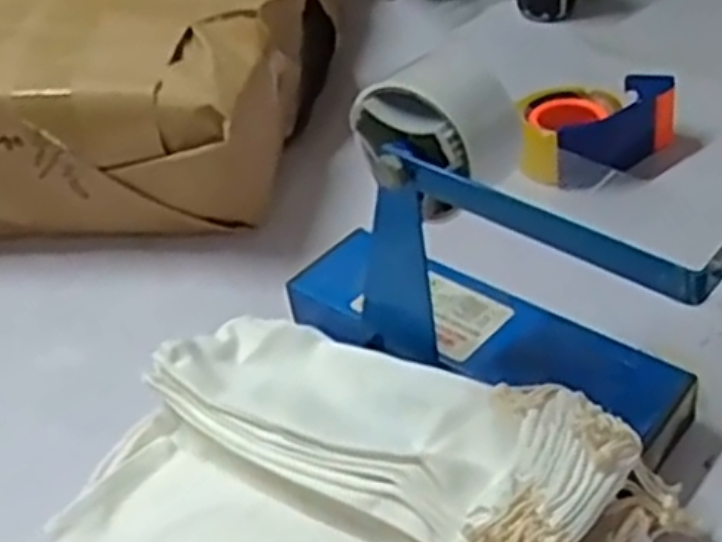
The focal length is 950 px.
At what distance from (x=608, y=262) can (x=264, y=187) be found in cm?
41.2

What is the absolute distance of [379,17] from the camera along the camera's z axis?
1.157 metres

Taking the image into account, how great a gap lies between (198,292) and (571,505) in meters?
0.422

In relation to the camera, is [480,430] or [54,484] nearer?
[480,430]

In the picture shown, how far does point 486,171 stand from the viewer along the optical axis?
509 mm

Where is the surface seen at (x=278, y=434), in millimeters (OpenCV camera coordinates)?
(-46, 96, 570)

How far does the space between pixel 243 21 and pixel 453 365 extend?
0.376 m

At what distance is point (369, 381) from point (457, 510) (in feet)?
0.401

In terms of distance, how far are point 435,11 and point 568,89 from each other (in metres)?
0.358

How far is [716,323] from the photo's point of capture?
0.667 m

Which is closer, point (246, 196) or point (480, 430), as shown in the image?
point (480, 430)

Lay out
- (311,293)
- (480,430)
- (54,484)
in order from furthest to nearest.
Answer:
(54,484)
(311,293)
(480,430)

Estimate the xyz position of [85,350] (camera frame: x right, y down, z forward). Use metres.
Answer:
(-0.215, 0.063, 0.799)

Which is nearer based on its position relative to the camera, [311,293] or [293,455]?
[293,455]

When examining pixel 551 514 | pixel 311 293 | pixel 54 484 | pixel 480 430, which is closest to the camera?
pixel 551 514

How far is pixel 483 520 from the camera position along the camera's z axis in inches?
19.05

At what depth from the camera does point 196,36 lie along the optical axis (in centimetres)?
80.1

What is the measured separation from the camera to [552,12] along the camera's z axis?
1065 millimetres

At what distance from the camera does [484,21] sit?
112.1 centimetres

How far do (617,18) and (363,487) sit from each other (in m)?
0.801

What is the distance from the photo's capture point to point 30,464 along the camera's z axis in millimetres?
763

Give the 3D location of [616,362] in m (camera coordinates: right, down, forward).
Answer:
(0.162, 0.058, 0.589)

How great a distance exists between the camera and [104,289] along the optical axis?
817mm
